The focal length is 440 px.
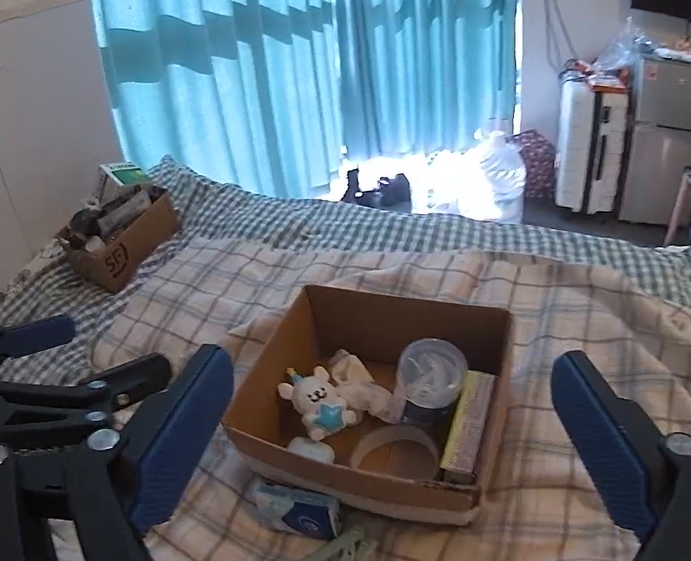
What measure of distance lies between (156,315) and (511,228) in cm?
56.0

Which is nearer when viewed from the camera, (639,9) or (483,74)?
(639,9)

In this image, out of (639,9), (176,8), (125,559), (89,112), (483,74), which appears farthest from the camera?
(483,74)

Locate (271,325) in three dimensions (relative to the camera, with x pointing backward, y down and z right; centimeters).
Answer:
(-53.2, 5.7, -9.1)

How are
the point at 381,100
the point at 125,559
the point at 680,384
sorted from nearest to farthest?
1. the point at 125,559
2. the point at 680,384
3. the point at 381,100

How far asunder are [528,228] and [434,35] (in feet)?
5.970

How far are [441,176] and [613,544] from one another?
1.880 m

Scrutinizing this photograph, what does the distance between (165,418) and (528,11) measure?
7.485ft

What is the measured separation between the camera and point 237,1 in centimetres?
127.1

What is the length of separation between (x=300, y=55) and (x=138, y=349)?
158.9 centimetres

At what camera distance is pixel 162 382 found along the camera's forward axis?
0.193 meters

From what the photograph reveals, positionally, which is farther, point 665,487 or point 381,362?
point 381,362

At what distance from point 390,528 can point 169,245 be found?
0.624 metres

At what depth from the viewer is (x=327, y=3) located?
188.3 centimetres

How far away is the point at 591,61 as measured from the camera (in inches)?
66.58

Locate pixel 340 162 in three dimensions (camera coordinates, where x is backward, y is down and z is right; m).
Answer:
(-2.323, -0.642, -0.035)

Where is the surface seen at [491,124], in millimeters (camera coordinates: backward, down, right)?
(-2144, -836, 782)

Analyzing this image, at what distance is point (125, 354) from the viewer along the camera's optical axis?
53.1cm

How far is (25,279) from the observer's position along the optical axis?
684 millimetres

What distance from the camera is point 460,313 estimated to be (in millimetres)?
414

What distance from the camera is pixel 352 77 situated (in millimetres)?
2218

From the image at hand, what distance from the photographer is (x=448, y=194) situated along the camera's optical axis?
1.973 meters

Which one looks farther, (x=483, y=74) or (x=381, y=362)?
(x=483, y=74)
